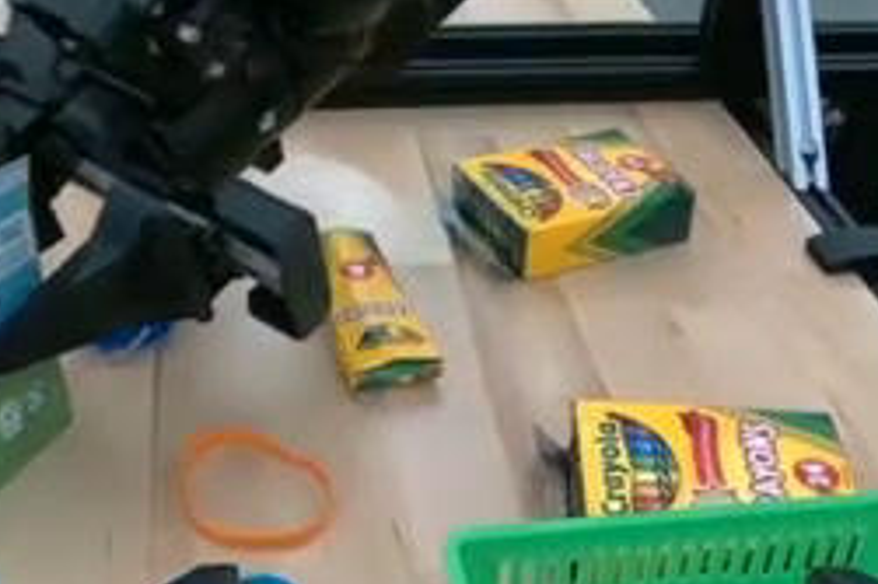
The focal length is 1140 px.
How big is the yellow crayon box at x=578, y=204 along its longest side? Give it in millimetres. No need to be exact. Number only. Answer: 113
